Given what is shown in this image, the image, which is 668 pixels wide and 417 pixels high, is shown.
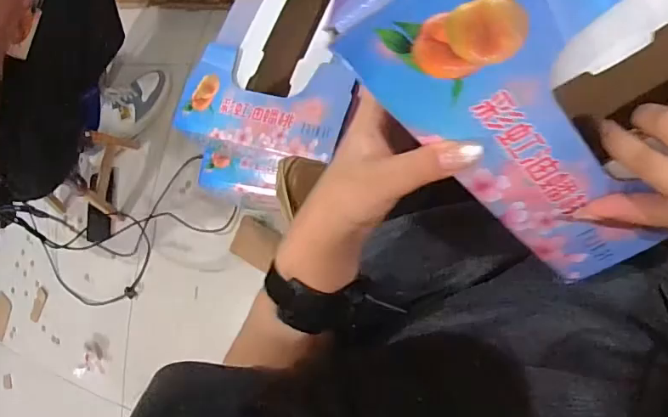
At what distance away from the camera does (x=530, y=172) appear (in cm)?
27.2

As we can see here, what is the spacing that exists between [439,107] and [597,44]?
3.28 inches

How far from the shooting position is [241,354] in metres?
0.372

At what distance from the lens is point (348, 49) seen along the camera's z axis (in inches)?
8.94

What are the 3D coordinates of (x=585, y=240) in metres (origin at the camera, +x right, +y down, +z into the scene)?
(0.162, 0.022, 0.310)

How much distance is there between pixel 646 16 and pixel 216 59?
1.966ft

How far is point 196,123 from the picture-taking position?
686 millimetres

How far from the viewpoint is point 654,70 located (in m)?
0.308

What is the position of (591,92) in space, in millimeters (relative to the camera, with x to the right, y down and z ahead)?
(179, -83, 328)

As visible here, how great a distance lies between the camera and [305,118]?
25.12 inches

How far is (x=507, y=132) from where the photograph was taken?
25.3 centimetres

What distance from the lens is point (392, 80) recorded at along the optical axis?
237 mm

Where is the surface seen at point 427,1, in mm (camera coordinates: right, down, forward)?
(36, -87, 205)

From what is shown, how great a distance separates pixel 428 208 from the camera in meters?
0.440
